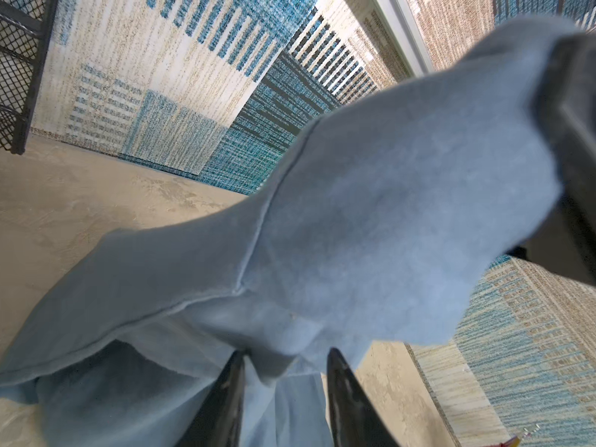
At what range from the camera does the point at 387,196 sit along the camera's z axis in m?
0.066

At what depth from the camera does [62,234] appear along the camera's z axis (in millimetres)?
253

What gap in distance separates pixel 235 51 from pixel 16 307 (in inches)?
13.75

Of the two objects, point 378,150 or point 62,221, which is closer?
point 378,150

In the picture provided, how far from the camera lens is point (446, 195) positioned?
6.4 centimetres

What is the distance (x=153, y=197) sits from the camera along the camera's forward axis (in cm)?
35.9

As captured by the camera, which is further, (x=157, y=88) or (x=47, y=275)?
(x=157, y=88)

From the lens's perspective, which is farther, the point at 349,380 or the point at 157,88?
the point at 157,88

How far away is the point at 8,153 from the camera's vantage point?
254 mm

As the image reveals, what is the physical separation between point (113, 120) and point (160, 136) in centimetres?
6.3

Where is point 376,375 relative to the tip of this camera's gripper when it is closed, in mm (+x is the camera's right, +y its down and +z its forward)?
(161, 238, 426)

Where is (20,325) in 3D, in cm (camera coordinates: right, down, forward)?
(-23.2, 8.0, 19.9)

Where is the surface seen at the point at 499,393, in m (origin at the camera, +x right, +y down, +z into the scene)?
(0.457, 0.361, 0.605)

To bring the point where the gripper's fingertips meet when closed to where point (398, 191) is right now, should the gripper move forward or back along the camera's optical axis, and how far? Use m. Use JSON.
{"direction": "back", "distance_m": 0.030}

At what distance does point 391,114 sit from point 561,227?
0.182ft

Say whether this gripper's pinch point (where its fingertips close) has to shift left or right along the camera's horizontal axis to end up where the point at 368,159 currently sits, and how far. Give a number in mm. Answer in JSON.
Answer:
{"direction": "right", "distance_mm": 24}

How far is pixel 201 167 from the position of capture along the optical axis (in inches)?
18.01

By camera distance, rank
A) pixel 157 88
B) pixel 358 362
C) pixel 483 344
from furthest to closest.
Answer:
pixel 483 344
pixel 157 88
pixel 358 362

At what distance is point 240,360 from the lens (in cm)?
8.5

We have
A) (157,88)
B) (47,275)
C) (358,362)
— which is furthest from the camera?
(157,88)

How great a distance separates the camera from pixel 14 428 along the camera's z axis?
0.567 feet

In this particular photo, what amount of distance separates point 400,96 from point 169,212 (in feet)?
1.227

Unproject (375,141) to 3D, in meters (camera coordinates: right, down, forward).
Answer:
(0.019, -0.020, 0.064)

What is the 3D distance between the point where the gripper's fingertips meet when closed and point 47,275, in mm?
268

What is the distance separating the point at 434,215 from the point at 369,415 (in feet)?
0.164

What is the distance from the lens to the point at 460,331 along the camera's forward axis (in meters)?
0.666

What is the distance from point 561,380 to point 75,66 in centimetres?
96.0
